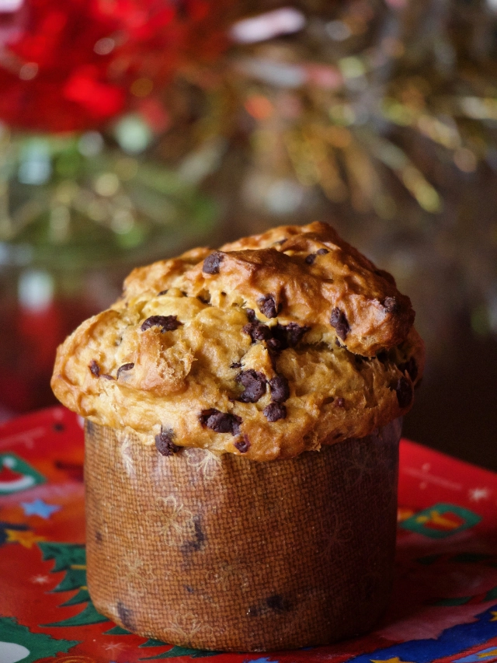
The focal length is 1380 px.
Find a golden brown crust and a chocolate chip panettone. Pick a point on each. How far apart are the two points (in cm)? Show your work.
Golden brown crust: at (248, 347), depth ≈ 31.3 cm
Chocolate chip panettone: at (245, 440), depth ≈ 30.5 cm
Difference in the image plane ≈ 2.0 cm
Depth difference = 31.3 - 30.5 = 0.8 cm
Distance = √(difference in the image plane² + depth difference²) = √(2.0² + 0.8²) = 2.2 cm
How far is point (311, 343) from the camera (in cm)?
32.0
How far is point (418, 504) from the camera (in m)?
0.391
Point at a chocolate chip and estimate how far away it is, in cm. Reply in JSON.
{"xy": [220, 421], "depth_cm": 30.4}
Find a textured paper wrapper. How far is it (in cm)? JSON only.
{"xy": [241, 541], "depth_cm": 31.4}
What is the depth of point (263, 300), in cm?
31.4
